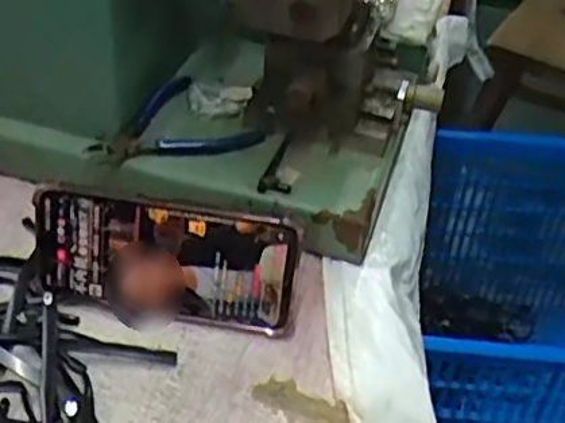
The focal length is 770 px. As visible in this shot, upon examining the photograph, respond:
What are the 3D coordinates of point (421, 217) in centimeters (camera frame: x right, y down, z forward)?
(11.1, 0.5, 61.6)

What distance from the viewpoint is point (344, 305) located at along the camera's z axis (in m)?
0.51

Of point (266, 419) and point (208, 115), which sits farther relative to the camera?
point (208, 115)

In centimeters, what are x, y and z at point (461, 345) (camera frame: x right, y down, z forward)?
(21.6, 16.2, 92.8)

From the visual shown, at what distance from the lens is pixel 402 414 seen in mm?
463

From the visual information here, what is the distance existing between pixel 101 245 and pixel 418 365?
0.21m

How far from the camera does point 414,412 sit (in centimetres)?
46.7

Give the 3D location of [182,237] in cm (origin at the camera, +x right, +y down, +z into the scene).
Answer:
(-6.1, 1.6, 47.0)

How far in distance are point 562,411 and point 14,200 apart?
79.5 centimetres

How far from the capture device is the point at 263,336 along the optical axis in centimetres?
48.8

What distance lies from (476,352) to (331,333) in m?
0.49

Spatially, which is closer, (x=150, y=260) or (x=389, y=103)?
(x=150, y=260)

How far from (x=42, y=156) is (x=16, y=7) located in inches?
4.39

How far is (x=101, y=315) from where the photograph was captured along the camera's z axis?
1.616 ft

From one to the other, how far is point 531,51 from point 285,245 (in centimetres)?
100.8

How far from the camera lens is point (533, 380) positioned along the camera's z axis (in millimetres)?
996

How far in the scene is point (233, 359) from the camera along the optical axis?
47.7 centimetres

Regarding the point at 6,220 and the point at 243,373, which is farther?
the point at 6,220

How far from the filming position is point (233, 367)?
0.47m

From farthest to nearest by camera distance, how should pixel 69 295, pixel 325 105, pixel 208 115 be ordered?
pixel 208 115
pixel 325 105
pixel 69 295

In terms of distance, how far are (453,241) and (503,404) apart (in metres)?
0.50

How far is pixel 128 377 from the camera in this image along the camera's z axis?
1.508 feet

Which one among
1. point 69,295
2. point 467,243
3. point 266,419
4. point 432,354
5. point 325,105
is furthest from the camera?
point 467,243
